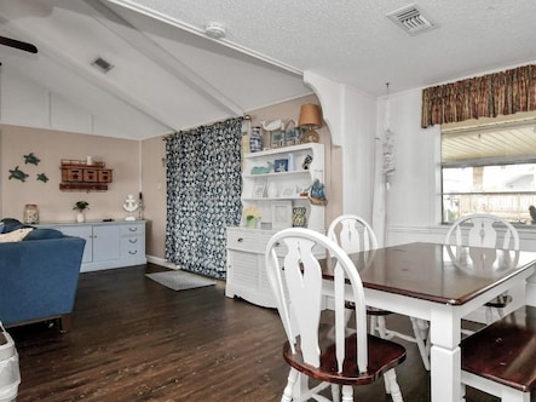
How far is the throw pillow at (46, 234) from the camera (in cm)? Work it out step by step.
Edges: (25, 237), (65, 236)
Actual span ≈ 35.7 cm
Span in pixels = sqrt((65 - 25)^2 + (237 - 236)^2) = 40 px
Focal length ≈ 360 px
Depth = focal length * actual span / span in pixels = 360 * 35.7 / 40 = 321.3 cm
